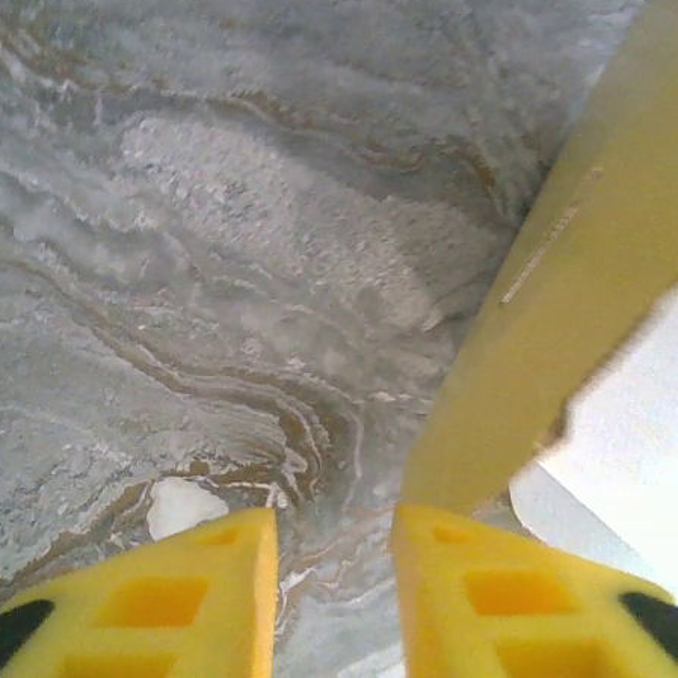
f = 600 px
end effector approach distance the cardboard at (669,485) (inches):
4.9
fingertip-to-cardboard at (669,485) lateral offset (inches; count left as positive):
-5.6
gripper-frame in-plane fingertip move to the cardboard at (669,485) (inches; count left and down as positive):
(-5.6, 3.9)
